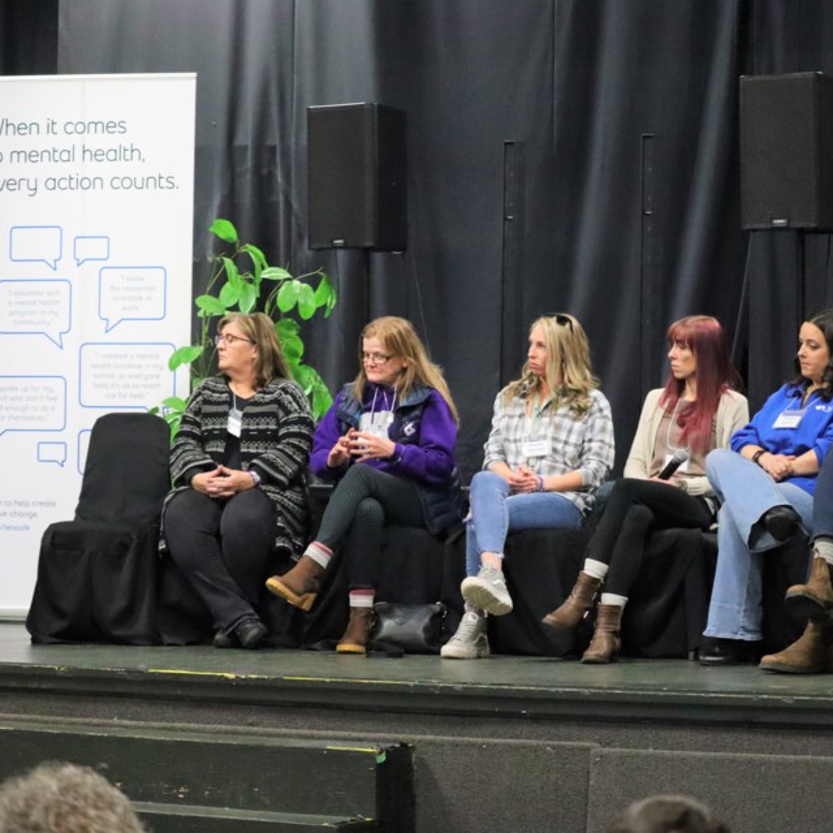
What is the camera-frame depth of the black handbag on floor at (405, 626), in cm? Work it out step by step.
Edge pixels: (373, 628), (448, 629)
True size across the line of sight: about 22.4 cm
Size in the image = sqrt((448 - 373)^2 + (629 - 628)^2) = 75 px
Focal length: about 2880 px
Depth = focal length * true size / size in the image = 2880 * 22.4 / 75 = 860.2 cm
